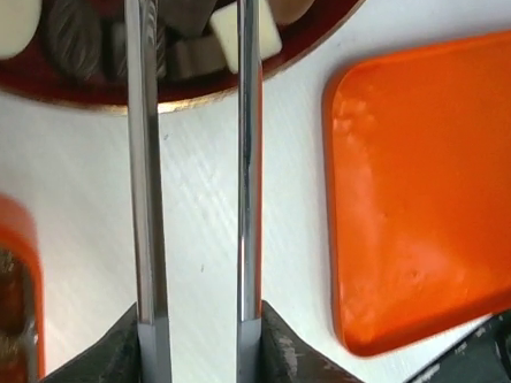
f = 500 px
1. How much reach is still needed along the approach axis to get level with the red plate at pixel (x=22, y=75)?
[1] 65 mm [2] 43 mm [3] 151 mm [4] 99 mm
4
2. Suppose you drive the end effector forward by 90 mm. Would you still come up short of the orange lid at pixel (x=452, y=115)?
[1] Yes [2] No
1
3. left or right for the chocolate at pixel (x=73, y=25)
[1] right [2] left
2
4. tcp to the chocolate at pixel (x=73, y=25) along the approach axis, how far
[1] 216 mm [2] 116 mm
2
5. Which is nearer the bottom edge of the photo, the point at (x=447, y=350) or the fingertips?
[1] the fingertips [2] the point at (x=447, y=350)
2
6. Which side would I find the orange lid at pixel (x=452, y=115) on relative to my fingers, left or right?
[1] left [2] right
2
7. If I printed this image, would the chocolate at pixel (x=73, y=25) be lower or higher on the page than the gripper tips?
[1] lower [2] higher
2
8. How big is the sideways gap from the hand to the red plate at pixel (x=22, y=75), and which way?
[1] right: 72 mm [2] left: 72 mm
2
